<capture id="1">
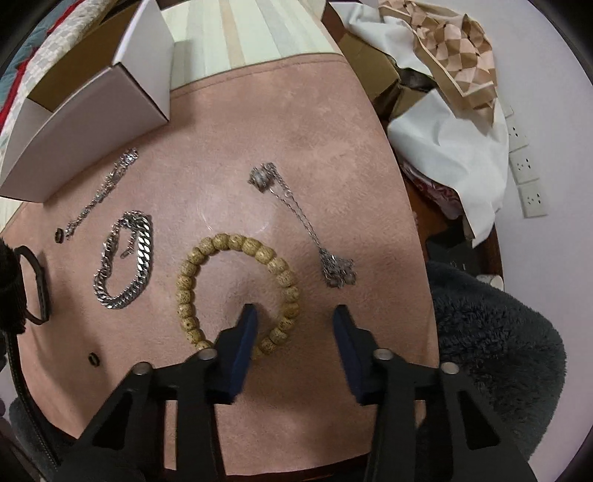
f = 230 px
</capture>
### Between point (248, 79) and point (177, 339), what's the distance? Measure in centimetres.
18.7 cm

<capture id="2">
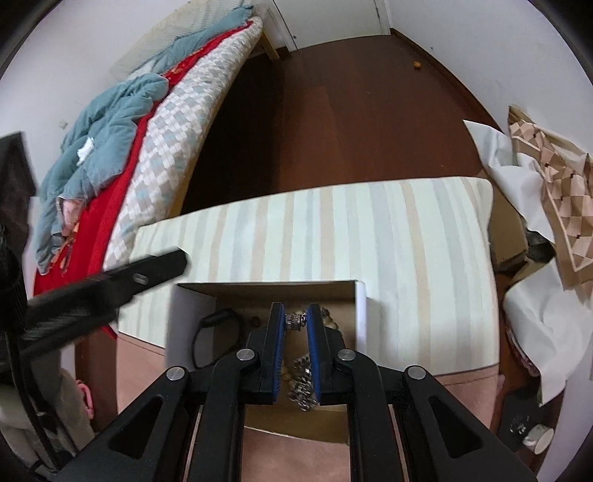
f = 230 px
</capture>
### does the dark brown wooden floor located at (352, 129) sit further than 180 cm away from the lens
no

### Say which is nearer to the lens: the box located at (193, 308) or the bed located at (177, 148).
the box

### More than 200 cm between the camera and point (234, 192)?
no

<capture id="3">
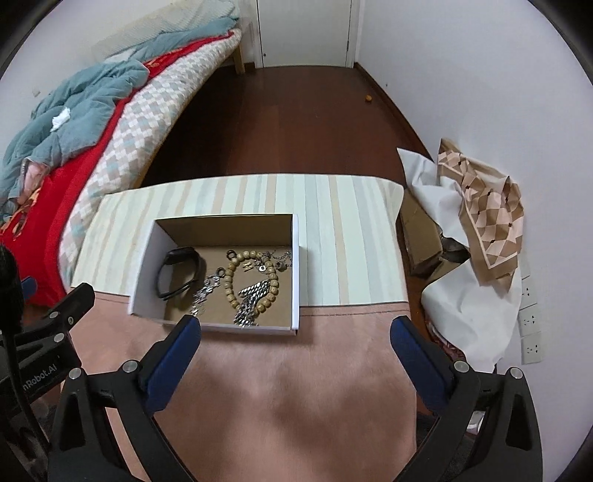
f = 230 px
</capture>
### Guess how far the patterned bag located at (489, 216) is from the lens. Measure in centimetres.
48.5 cm

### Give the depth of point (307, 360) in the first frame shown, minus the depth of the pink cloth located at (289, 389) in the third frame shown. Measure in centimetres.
-9.6 cm

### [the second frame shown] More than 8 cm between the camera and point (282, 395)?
yes

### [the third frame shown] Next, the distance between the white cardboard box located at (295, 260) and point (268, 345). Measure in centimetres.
11.0 cm

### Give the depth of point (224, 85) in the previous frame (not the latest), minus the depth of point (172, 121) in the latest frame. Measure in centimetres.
11.6 cm

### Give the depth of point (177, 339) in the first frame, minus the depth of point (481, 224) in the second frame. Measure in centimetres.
-6.5 cm

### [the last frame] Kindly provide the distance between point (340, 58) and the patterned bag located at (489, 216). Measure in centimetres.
204.4 cm

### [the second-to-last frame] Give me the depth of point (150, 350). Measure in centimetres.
28.1 cm

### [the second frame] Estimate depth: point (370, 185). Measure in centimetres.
25.0 cm

